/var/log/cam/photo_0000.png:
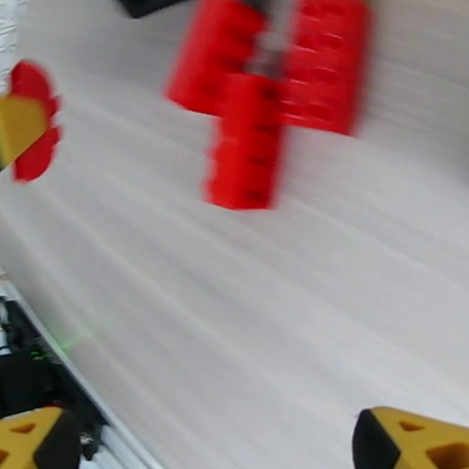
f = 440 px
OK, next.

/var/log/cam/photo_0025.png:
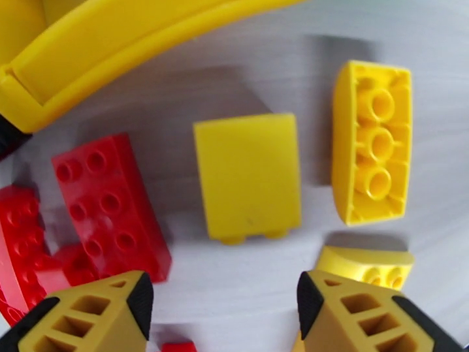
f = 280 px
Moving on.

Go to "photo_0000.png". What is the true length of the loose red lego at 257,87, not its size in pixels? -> 6.3 cm
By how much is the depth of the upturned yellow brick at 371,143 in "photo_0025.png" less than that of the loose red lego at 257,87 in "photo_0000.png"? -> 9.6 cm
